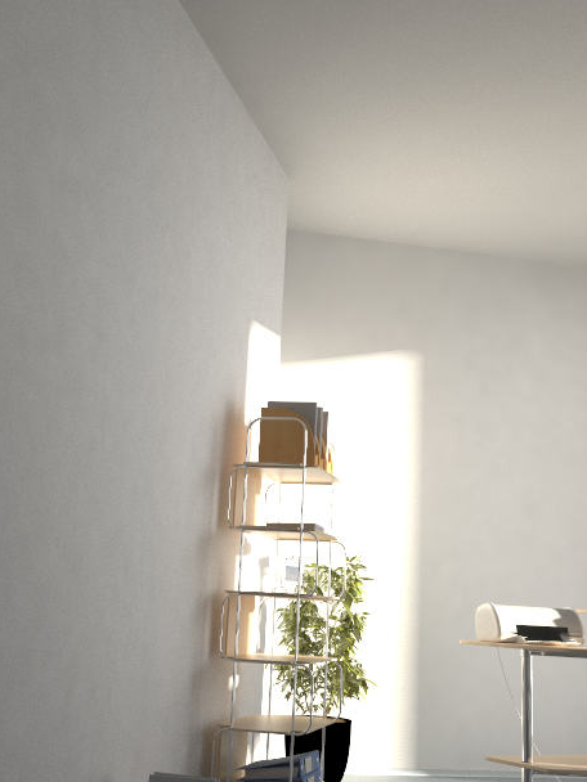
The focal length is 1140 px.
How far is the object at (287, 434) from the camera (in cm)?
481.9
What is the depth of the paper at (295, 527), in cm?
486.8
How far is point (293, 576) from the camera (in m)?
4.681
